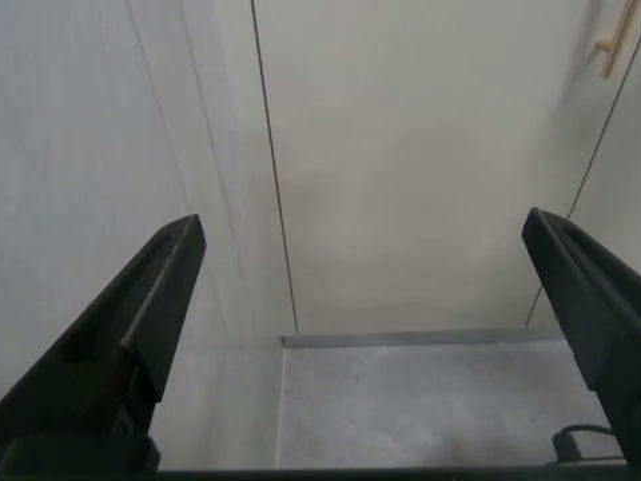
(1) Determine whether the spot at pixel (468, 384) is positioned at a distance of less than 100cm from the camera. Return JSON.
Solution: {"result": true}
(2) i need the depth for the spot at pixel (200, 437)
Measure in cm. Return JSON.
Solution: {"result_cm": 33.1}
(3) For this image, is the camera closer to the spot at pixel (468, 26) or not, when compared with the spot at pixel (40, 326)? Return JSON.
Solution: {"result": false}
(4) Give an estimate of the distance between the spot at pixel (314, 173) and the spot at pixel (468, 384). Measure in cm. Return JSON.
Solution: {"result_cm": 50.1}
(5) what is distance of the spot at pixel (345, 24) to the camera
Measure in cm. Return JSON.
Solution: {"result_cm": 41.6}
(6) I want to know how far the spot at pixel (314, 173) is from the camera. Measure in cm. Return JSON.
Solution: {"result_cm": 52.6}
